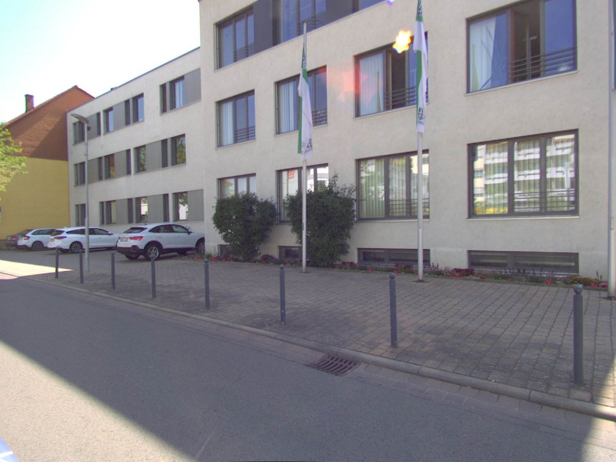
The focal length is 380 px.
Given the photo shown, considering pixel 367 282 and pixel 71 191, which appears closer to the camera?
pixel 367 282

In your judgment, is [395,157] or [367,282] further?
[395,157]

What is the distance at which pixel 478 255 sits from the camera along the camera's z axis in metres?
11.2

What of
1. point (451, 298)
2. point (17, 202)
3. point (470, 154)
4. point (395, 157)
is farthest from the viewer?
point (17, 202)

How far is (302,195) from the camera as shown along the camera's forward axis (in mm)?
11798

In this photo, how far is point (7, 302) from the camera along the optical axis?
770 centimetres

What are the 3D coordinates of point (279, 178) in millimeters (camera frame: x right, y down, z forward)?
(-1111, -1958, 14596)

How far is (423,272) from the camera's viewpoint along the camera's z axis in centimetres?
1024

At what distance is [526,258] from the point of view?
10564 mm

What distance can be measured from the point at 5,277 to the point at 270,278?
9.48 m

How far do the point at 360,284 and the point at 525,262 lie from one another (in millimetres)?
4640

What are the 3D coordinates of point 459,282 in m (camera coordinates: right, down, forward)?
(3.39, 1.14, 8.99)

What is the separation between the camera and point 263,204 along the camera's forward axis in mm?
13194

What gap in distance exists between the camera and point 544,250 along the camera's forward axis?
9661 millimetres

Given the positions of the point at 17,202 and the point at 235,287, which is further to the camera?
the point at 17,202

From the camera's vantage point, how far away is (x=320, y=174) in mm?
13832

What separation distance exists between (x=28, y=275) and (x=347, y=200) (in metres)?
10.9

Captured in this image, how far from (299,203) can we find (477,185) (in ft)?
16.0

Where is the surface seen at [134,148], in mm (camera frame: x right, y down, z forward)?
(-11513, -5323, 24733)

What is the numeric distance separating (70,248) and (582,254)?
2267cm

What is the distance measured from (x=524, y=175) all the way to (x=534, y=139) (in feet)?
2.89

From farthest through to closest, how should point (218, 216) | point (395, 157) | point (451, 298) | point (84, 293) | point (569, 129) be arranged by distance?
point (218, 216), point (395, 157), point (569, 129), point (84, 293), point (451, 298)

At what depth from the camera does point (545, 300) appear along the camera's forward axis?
7.15 meters
